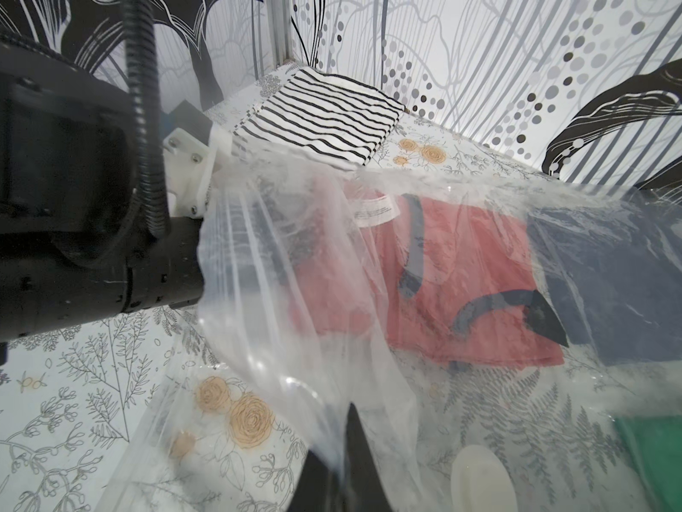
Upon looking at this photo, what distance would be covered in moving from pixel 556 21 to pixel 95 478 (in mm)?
639

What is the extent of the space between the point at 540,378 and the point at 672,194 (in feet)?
1.123

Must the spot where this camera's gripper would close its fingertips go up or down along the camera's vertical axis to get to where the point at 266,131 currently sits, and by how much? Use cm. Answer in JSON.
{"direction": "up", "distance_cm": 22.4}

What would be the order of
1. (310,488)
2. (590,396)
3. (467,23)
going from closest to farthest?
(310,488), (590,396), (467,23)

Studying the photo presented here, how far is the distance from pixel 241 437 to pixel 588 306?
37.5cm

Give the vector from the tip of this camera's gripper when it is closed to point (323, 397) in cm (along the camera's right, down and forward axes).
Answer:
(-0.5, -0.8, -0.3)

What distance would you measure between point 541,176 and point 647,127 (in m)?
0.118

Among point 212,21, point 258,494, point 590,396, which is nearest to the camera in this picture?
point 258,494

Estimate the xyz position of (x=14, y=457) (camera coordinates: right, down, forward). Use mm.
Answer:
(-248, 142, 214)

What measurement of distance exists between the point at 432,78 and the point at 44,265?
0.529m

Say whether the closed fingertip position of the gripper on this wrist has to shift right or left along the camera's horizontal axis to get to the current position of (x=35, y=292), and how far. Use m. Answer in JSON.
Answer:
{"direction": "left", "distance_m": 0.131}

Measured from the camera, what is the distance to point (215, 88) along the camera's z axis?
0.516 metres

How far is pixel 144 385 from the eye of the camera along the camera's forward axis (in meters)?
0.246

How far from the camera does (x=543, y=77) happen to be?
0.398 metres

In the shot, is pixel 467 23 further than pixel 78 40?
Yes

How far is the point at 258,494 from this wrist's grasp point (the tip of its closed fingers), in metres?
0.177

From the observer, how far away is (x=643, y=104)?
36.1 cm

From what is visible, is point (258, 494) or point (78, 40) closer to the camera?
point (258, 494)

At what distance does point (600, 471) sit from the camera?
0.791 feet

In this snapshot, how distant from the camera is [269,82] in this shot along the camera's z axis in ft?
1.671

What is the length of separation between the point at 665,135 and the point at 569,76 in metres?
0.134

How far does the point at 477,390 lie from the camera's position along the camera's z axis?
26.6cm

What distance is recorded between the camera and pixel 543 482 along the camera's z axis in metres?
0.234

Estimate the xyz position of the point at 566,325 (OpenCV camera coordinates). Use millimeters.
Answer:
(239, 68, 307)

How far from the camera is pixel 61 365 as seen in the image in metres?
0.249

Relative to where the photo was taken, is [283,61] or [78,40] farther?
[283,61]

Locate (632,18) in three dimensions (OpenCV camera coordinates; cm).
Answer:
(32.8, -24.8, 32.6)
